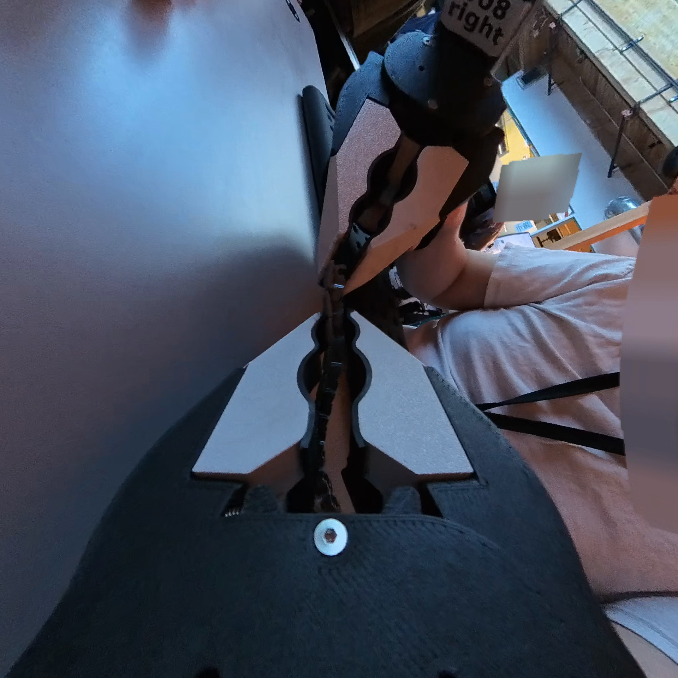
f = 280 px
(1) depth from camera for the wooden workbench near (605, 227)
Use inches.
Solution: 127.2 inches
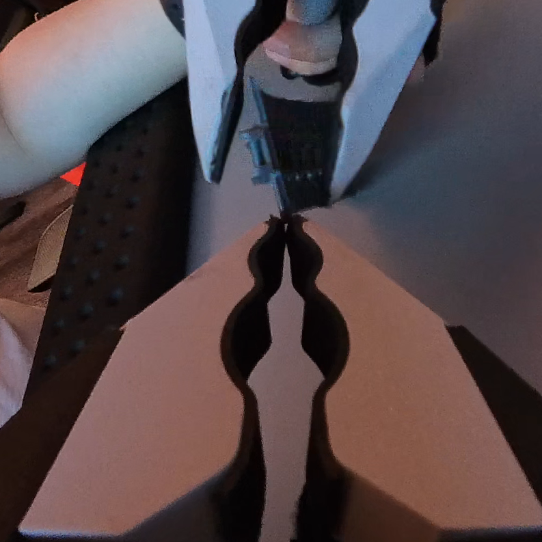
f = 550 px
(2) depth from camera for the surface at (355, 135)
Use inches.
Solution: 5.9 inches
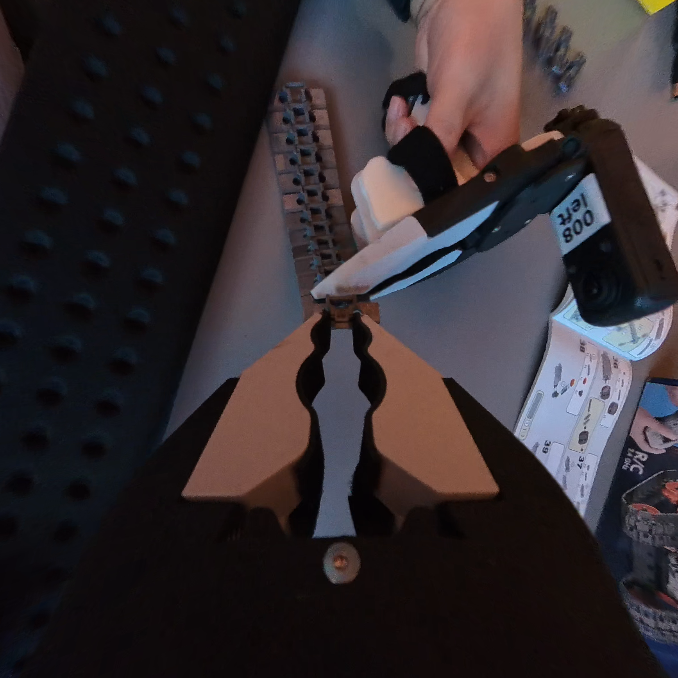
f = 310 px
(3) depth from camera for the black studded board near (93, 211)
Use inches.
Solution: 6.1 inches
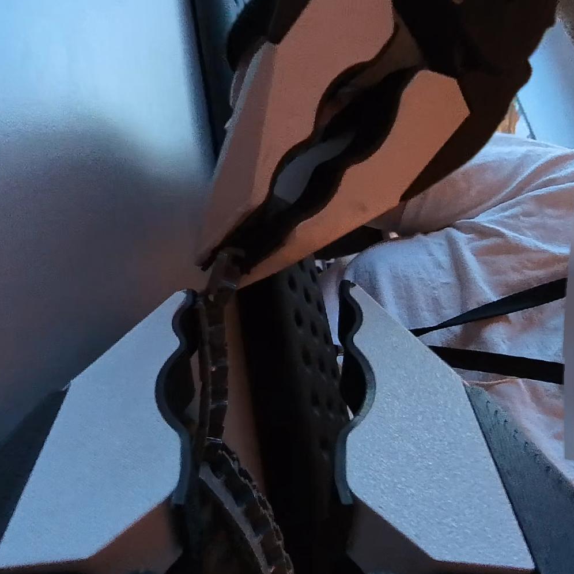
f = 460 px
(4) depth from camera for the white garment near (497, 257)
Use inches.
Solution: 15.7 inches
